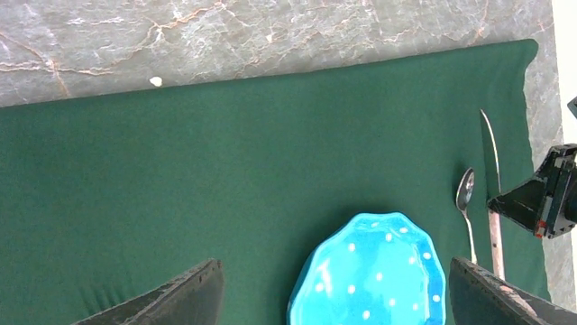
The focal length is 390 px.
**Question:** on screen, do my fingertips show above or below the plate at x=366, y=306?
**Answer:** above

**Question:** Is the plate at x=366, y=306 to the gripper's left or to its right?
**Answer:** right

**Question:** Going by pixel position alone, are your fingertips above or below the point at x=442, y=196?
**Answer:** below

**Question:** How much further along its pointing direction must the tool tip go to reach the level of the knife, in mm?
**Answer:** 318 mm

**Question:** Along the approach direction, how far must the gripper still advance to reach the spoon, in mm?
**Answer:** 248 mm

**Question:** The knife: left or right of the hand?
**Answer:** right

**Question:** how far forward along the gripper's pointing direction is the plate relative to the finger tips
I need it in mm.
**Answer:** 90 mm

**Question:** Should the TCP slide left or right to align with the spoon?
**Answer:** right

